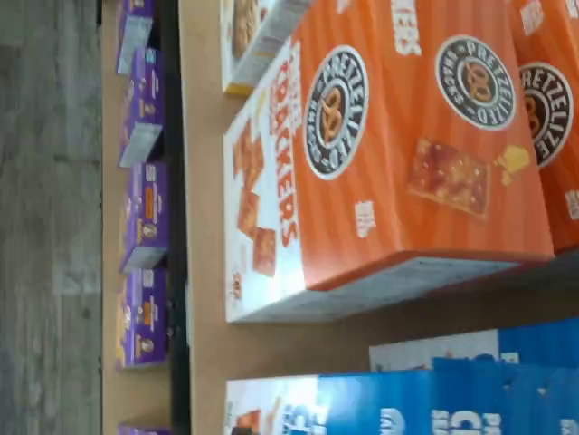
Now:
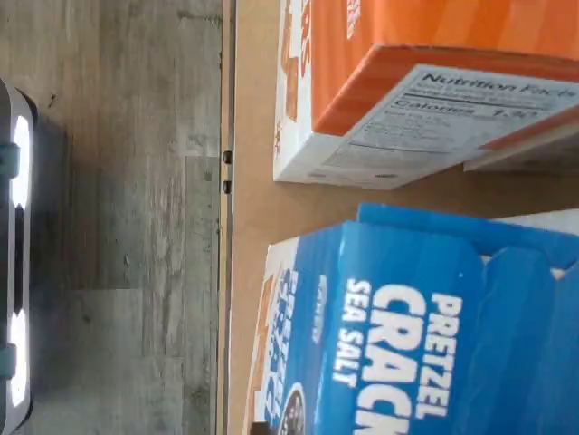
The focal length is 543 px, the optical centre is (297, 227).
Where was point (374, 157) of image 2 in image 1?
[337, 303]
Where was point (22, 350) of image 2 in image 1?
out of view
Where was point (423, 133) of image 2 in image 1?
[388, 288]
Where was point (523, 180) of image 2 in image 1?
[420, 308]
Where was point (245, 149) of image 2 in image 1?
[202, 297]
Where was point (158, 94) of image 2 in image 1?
[33, 234]
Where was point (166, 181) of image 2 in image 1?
[40, 323]
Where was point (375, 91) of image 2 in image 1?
[377, 269]
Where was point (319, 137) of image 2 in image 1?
[308, 293]
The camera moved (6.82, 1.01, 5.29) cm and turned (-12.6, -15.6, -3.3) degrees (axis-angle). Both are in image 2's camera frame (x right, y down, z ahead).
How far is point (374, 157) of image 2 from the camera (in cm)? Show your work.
Same point in image 1: (337, 303)
Lens distortion: small
Without the rotation = (337, 303) rotated by (12.6, 15.6, 3.3) degrees = (491, 190)
Shift in x = 491 − 374 = 117 px
Pixels from centre = 491 − 297 = 194 px
Depth = (focal length × move right − pixels from centre × move ahead) / shift = (543 × 6.82 − 194 × 5.29) / 117 = (3703.26 − 1026.26) / 117 = 2677 / 117 = 22.9 cm
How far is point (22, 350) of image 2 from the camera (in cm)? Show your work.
Same point in image 1: out of view, so can't triangulate
Depth ≈ 70.3 cm
